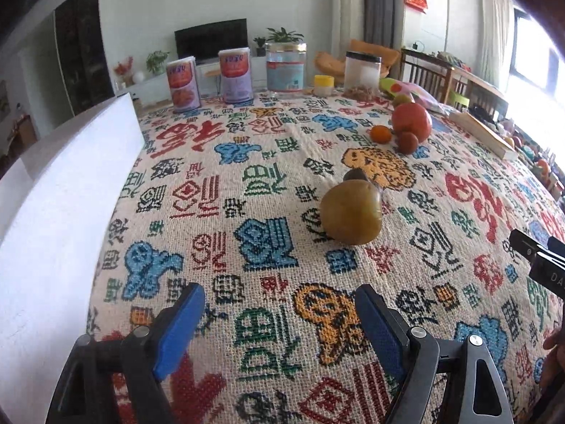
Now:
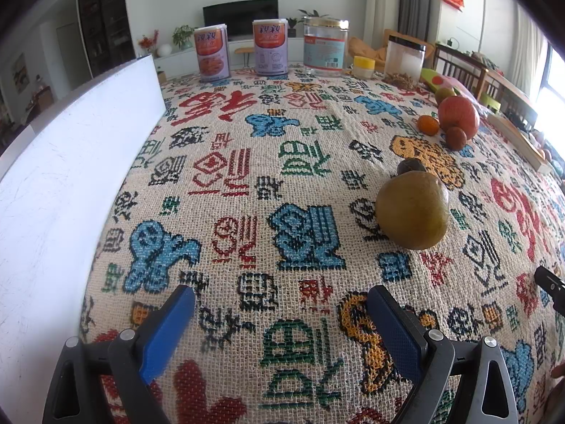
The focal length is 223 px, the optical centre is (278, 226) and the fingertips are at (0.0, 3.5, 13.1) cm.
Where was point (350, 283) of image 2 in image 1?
[302, 276]
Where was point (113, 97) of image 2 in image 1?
[100, 137]
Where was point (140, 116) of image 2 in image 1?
[123, 152]
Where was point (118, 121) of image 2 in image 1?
[105, 158]
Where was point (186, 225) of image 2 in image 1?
[170, 243]
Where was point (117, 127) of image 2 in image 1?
[105, 163]
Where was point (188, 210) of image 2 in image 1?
[171, 231]
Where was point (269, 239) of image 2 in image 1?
[236, 248]
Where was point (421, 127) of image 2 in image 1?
[374, 137]
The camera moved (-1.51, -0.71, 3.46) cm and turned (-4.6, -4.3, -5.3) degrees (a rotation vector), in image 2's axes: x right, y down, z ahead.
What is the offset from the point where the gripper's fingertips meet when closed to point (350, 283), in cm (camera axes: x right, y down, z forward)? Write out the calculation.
Same point in image 1: (302, 276)
Lens distortion: too large to triangulate
Depth by eye ≈ 11.7 cm
Right of the camera ≈ 4.0 cm
Down from the camera ≈ 3.2 cm
Offset = (right, down, depth) - fingertips = (4.0, 3.2, 11.7) - (0.0, 3.5, 13.1) = (4.0, -0.3, -1.4) cm
Is that point where the fingertips would close? maybe
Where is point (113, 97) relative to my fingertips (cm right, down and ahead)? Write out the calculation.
Same point in image 1: (100, 137)
Lens distortion: too large to triangulate
Depth by eye ≈ 14.2 cm
Right of the camera ≈ -15.8 cm
Down from the camera ≈ -12.4 cm
Offset = (right, down, depth) - fingertips = (-15.8, -12.4, 14.2) - (0.0, 3.5, 13.1) = (-15.8, -15.9, 1.1) cm
Is that point where the fingertips would close? no
